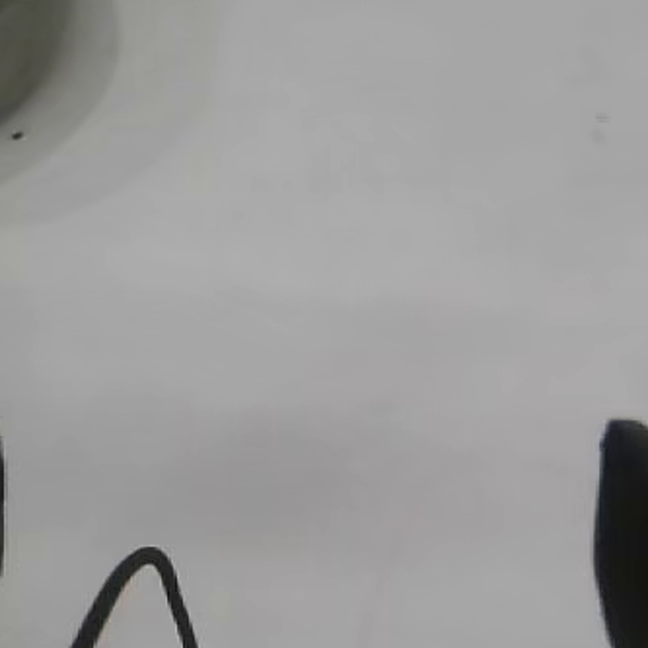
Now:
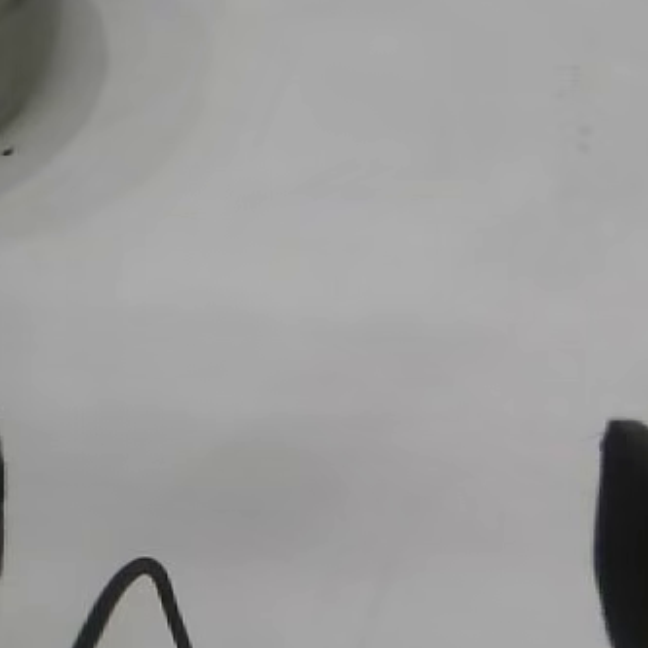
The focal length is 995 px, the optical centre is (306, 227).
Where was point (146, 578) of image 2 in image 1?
[150, 568]
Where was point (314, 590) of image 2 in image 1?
[319, 582]
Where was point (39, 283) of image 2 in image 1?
[48, 268]
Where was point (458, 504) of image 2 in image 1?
[466, 499]
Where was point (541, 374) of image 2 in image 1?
[553, 369]
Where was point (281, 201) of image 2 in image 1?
[292, 189]
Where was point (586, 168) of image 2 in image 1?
[602, 160]
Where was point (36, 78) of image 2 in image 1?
[47, 62]
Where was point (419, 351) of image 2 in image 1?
[429, 343]
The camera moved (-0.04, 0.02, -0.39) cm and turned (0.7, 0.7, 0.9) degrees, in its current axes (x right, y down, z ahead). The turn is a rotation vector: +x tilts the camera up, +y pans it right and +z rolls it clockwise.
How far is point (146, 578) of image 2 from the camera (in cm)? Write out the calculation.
Match in image 1: (150, 568)
Lens distortion: small
Corrected for the turn = (150, 568) rotated by (-0.7, -0.7, -0.9) degrees = (142, 585)
Shift in y = 585 - 578 = 7 px, too small to triangulate
Depth by eye ~ 31.1 cm
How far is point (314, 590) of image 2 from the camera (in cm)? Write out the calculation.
Match in image 1: (319, 582)
Lens distortion: small
Corrected for the turn = (319, 582) rotated by (-0.7, -0.7, -0.9) degrees = (313, 596)
Shift in y = 596 - 590 = 6 px, too small to triangulate
Depth by eye ~ 31.0 cm
